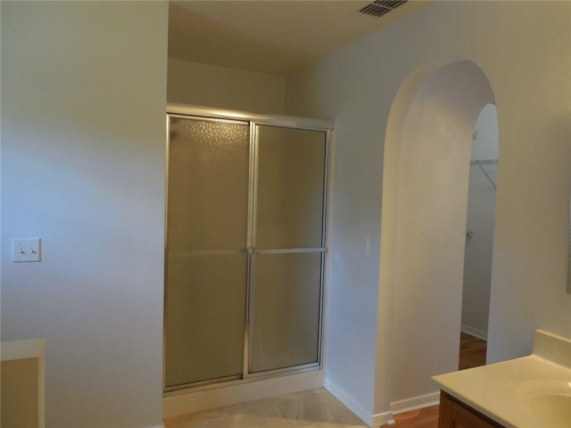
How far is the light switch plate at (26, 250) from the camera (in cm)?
202.0
